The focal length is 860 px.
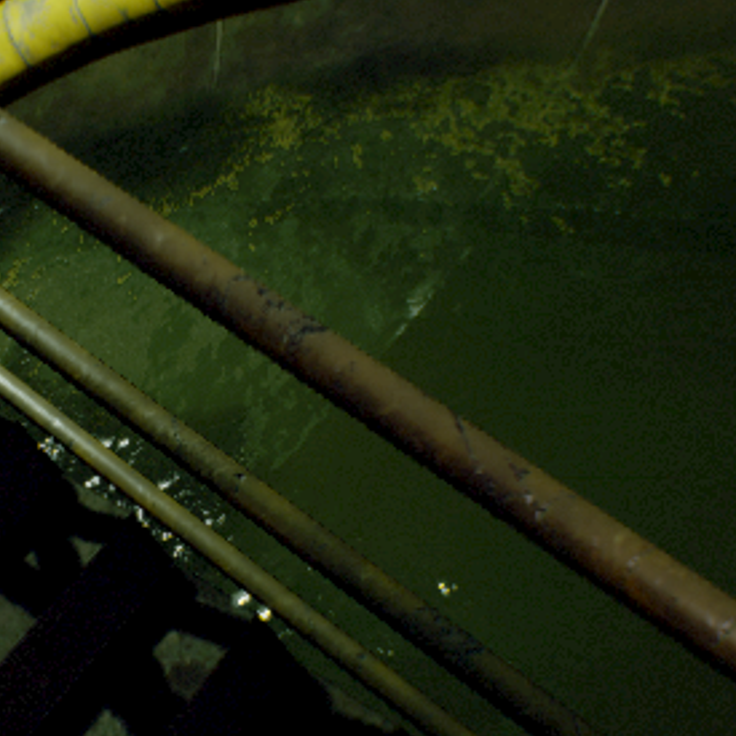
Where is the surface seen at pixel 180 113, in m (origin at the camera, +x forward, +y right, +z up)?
(4.37, -0.98, 1.28)

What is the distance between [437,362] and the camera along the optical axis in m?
2.79

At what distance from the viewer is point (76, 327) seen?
3.69 m

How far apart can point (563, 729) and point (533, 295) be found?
6.62 feet

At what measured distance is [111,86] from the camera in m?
4.68

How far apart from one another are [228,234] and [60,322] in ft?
2.85

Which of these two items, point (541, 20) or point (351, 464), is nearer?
point (351, 464)

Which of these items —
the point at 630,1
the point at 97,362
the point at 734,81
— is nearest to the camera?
the point at 97,362

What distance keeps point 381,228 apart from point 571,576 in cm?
169

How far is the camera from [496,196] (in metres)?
3.08

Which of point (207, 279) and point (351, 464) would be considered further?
point (351, 464)

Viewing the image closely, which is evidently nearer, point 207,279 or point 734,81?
point 207,279

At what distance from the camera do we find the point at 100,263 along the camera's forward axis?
4.02 meters

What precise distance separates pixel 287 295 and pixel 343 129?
33.5 inches

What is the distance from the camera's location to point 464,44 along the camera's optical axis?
12.1 feet

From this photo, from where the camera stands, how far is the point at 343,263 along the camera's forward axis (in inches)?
131

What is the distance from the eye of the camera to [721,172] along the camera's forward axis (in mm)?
2778

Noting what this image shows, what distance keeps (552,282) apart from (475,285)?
0.80 ft

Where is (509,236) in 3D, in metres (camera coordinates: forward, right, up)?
(3.12, 0.43, 0.42)

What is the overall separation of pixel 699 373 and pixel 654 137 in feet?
2.92

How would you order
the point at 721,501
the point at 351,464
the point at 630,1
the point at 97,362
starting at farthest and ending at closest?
the point at 630,1
the point at 351,464
the point at 721,501
the point at 97,362

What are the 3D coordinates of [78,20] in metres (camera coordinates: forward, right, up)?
(4.50, -1.55, 1.84)

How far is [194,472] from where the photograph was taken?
103 centimetres
